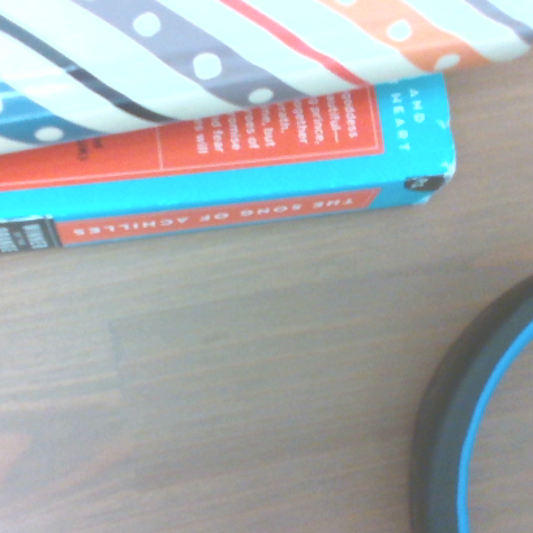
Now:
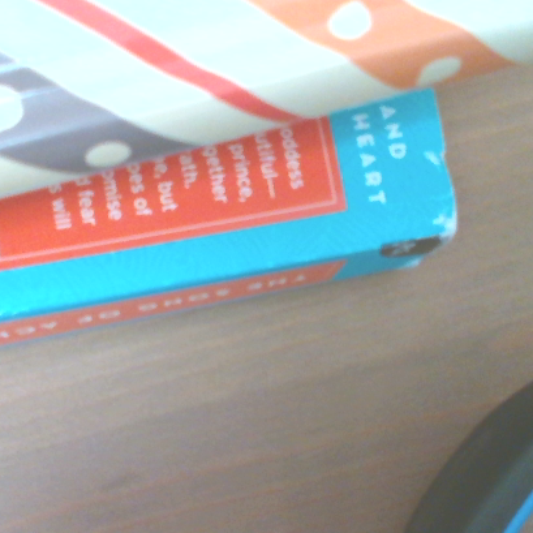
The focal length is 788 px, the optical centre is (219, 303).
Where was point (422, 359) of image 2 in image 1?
[427, 269]
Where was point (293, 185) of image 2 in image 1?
[350, 135]
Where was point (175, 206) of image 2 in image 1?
[274, 144]
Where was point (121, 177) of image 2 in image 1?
[241, 123]
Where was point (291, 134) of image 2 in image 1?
[350, 103]
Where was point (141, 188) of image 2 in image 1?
[253, 131]
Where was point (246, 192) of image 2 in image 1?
[320, 137]
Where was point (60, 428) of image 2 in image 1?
[175, 298]
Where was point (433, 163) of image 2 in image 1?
[441, 127]
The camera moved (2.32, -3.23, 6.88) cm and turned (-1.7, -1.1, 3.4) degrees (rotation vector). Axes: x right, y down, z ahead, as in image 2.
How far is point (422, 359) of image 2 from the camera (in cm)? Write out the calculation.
In image 1: (427, 269)
Lens distortion: small
Without the rotation = (427, 269) rotated by (1.7, 1.1, -3.4) degrees = (441, 232)
Parallax in y = 232 - 359 = -127 px
Pixels from centre = 232 - 303 = -71 px
Depth = (focal length * move down - pixels from centre * move ahead) / parallax = (788 * (-3.23) - (-71) * 6.88) / (-127) = (-2545.24 - (-488.48)) / (-127) = -2056.76 / (-127) = 16.2 cm
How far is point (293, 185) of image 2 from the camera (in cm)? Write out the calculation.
In image 1: (350, 135)
Lens distortion: small
Without the rotation = (350, 135) rotated by (1.7, 1.1, -3.4) degrees = (356, 102)
Parallax in y = 102 - 185 = -83 px
Pixels from centre = 102 - 303 = -201 px
Depth = (focal length * move down - pixels from centre * move ahead) / parallax = (788 * (-3.23) - (-201) * 6.88) / (-83) = (-2545.24 - (-1382.88)) / (-83) = -1162.36 / (-83) = 14.0 cm
